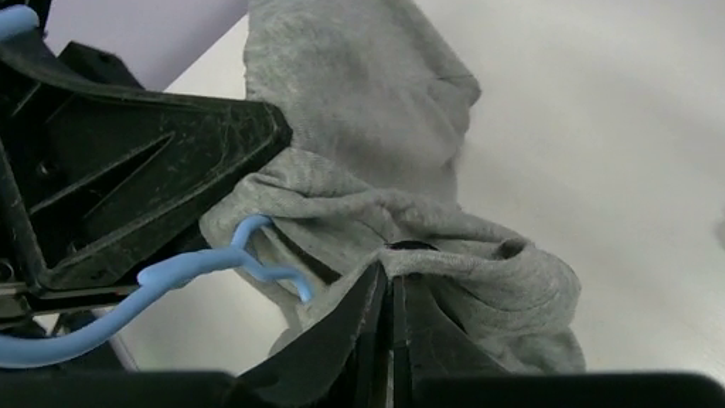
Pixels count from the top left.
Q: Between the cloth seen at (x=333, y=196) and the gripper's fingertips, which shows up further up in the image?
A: In the image, the cloth seen at (x=333, y=196) appears further up.
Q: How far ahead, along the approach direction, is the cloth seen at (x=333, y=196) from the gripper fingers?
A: The cloth is 0.023m ahead.
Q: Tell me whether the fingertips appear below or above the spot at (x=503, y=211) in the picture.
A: In the picture, the fingertips are below the spot at (x=503, y=211).
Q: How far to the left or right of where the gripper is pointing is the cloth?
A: Looks like 0.017m to the left.
